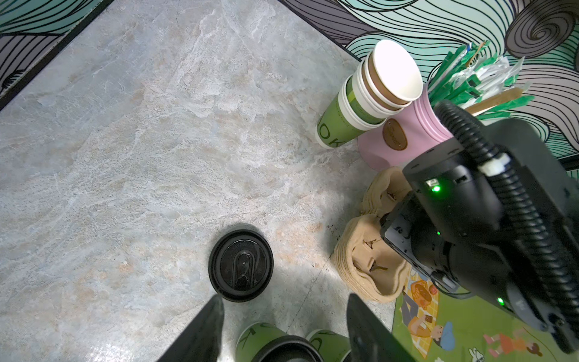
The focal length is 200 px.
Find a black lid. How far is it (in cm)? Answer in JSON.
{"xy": [242, 257], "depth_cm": 27.5}
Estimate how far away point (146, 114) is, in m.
0.300
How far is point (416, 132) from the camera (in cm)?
33.6
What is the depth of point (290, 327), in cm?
30.2
